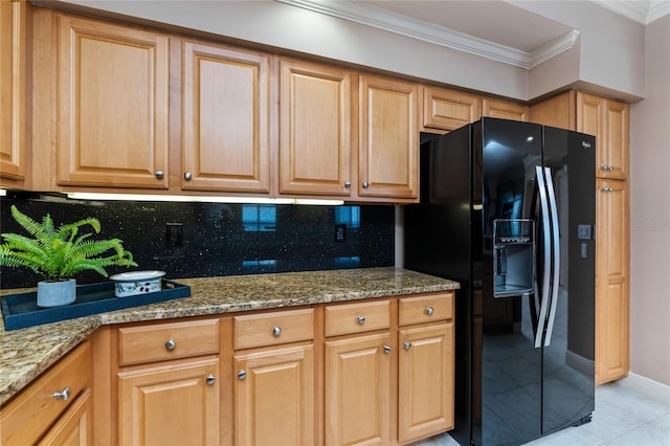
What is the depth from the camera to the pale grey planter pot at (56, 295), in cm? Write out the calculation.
Edges: (36, 293), (76, 293)
True size across the view ≈ 14.5 cm
Size in the image = 76 - 36 = 40 px
Focal length ≈ 310 px
Distance from the camera = focal length · true size / size in the image = 310 · 14.5 / 40 = 112.4 cm
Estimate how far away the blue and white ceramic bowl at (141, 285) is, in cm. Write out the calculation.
Edges: (112, 280), (165, 272)
True size across the view ≈ 22.3 cm
Size in the image = √((165 - 112)² + (280 - 272)²) = 54 px
Distance from the camera = focal length · true size / size in the image = 310 · 22.3 / 54 = 128.0 cm
